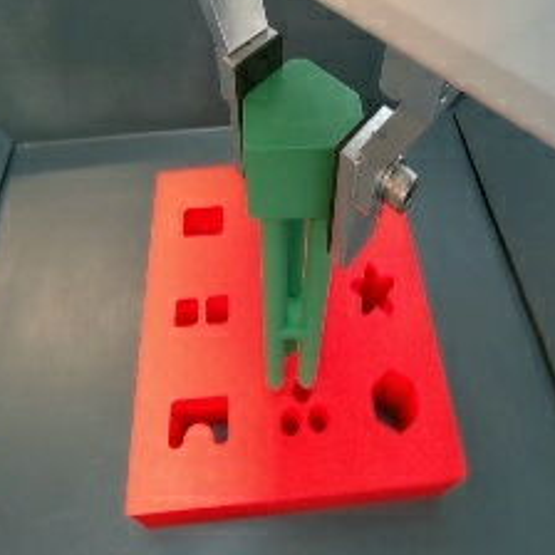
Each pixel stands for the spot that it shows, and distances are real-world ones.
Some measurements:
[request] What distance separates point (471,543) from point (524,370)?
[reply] 12.8 centimeters.
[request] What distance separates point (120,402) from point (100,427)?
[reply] 2.1 centimeters.
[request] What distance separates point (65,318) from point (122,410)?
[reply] 9.4 centimeters.
